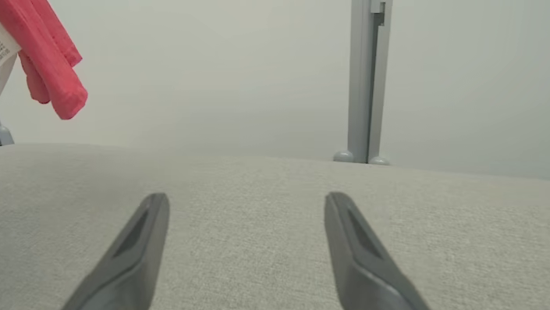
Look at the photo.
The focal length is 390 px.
* **nearest to cam (the point at (115, 175)|the point at (484, 272)):** the point at (484, 272)
* **estimated depth of the point at (207, 266):** 263 millimetres
* **the point at (312, 55) observed depth:** 691 millimetres
